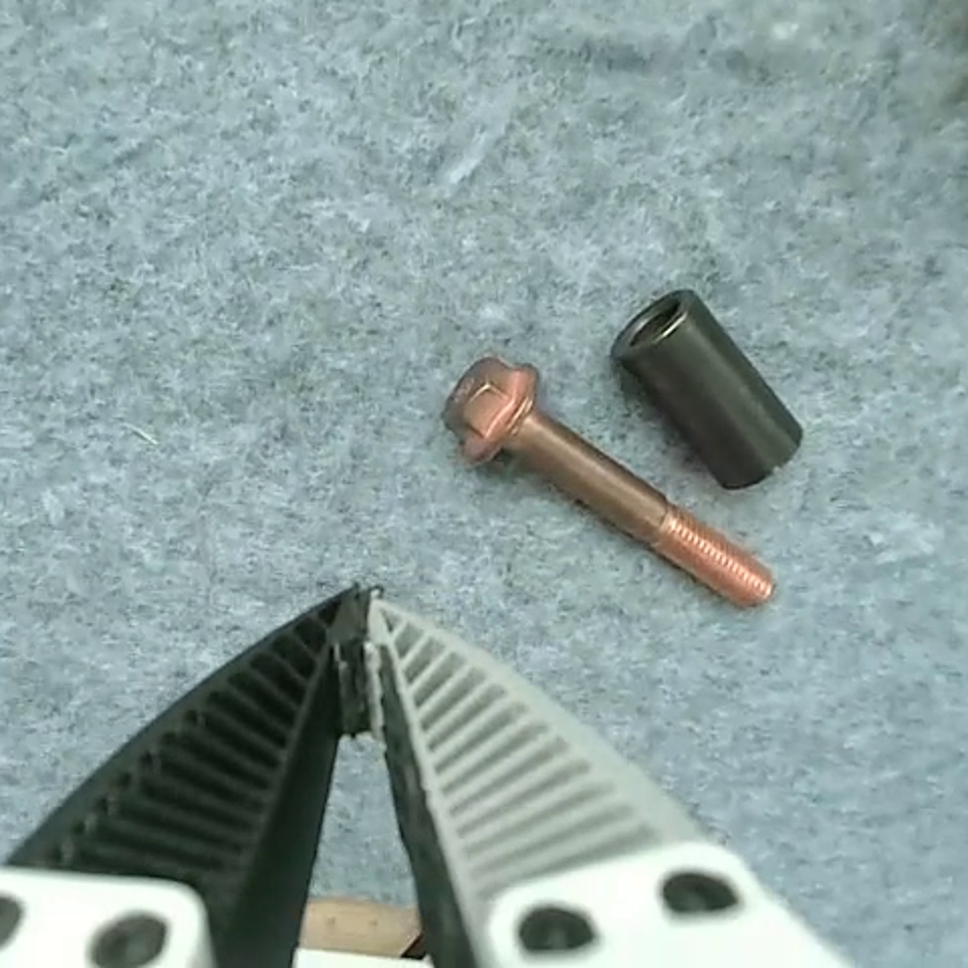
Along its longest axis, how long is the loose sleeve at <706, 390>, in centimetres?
3.7

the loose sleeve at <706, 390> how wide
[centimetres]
1.7

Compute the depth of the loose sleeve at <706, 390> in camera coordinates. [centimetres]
15.8

